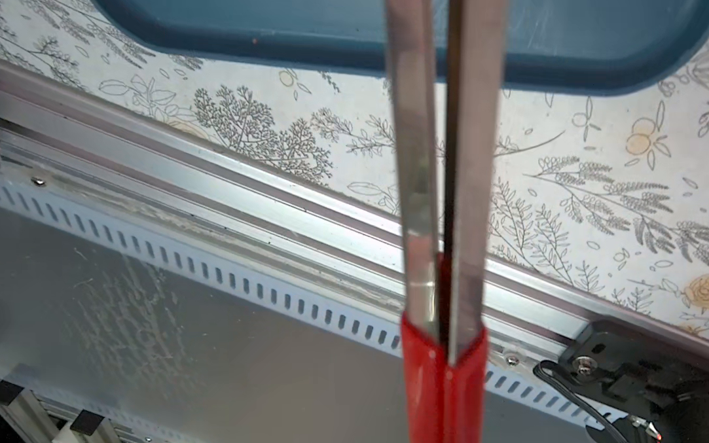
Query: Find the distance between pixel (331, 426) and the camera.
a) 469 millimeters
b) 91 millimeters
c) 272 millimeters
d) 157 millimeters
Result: a) 469 millimeters
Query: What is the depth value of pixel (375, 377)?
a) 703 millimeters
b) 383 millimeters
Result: b) 383 millimeters
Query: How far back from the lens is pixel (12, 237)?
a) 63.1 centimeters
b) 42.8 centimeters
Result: b) 42.8 centimeters
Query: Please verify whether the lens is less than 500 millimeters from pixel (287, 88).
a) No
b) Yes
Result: b) Yes
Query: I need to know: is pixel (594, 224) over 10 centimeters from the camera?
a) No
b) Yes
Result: b) Yes
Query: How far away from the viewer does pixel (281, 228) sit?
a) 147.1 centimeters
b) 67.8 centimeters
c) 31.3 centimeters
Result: c) 31.3 centimeters
